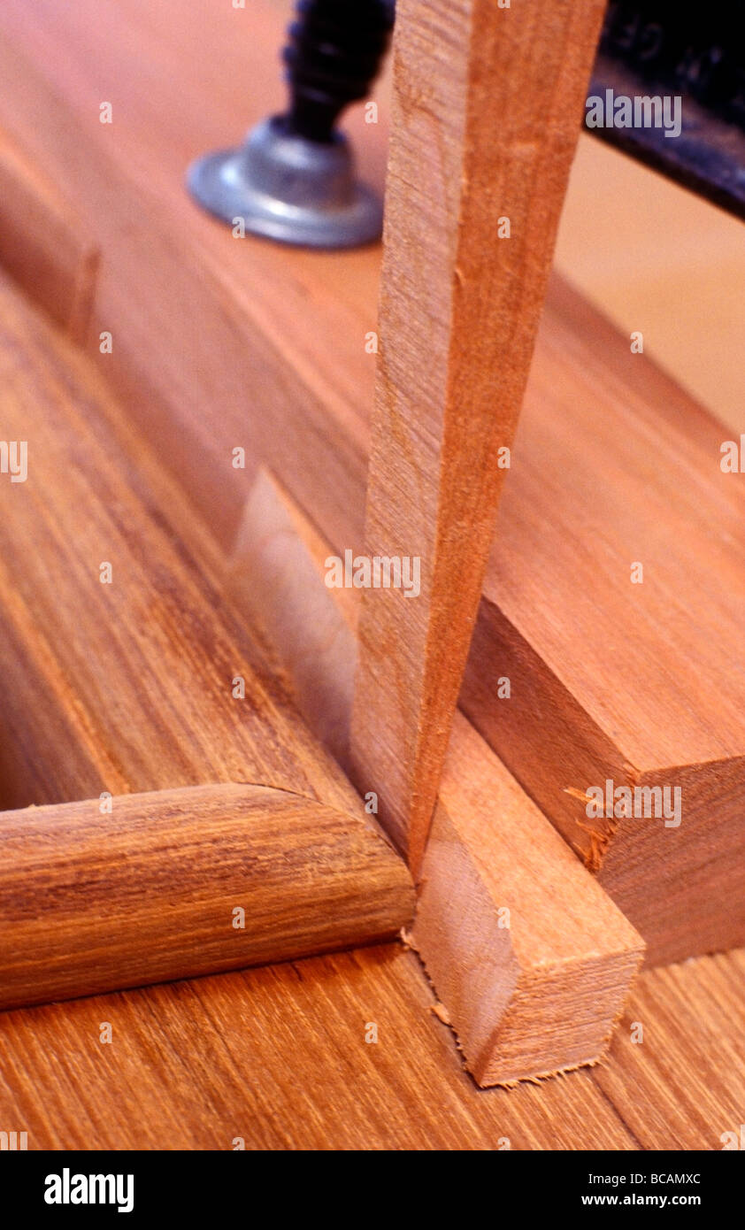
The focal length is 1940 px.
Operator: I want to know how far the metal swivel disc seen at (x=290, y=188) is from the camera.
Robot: 33.1cm
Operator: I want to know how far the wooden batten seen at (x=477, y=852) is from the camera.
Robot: 23.8cm
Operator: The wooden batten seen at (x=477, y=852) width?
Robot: 1.8cm
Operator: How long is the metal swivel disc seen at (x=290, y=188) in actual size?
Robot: 3.3cm
